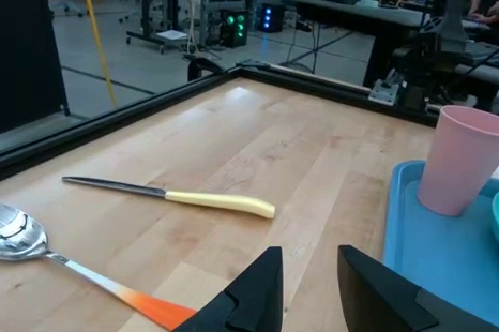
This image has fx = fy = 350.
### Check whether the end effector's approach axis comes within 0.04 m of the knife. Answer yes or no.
no

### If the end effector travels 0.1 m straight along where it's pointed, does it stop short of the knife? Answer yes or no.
yes

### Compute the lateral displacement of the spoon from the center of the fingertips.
About 0.21 m left, I think.

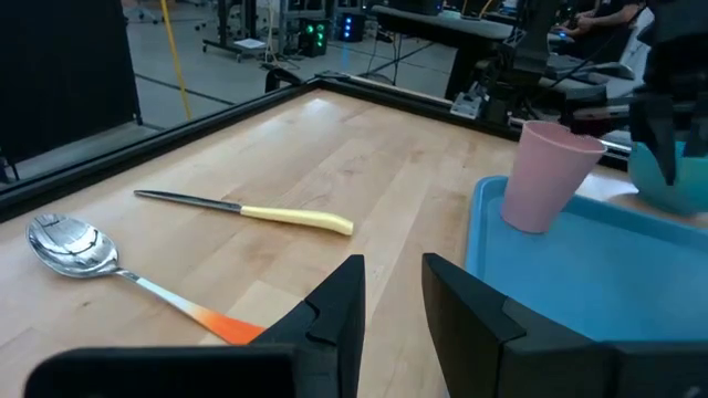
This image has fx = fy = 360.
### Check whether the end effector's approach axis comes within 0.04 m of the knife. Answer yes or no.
no

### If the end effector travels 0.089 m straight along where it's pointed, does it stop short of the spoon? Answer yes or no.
yes

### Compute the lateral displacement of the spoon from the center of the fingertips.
About 0.21 m left, I think.

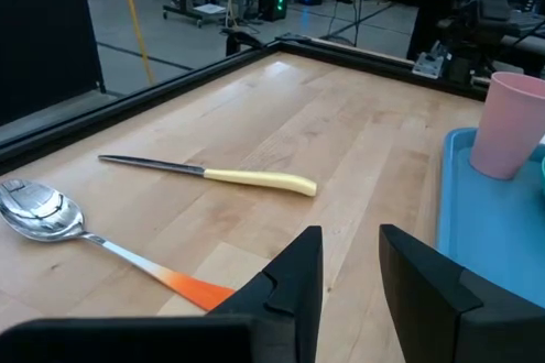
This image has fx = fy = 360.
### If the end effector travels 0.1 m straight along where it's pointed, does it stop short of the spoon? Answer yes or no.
yes

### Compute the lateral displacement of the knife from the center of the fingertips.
About 0.06 m left, I think.

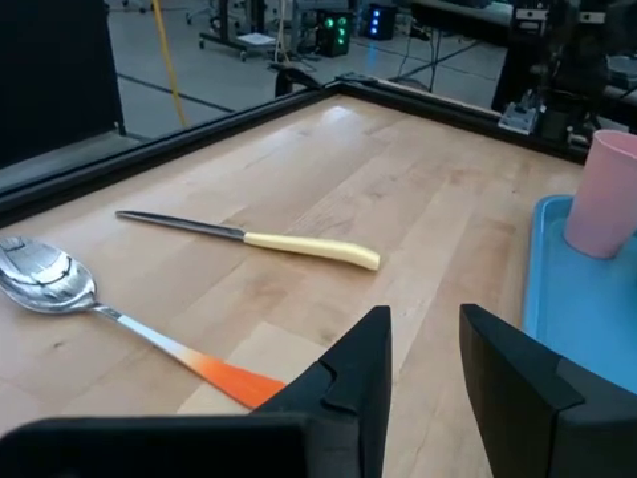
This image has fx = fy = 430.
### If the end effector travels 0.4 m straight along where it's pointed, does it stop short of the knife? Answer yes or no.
no

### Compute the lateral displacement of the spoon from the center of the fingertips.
About 0.21 m left, I think.

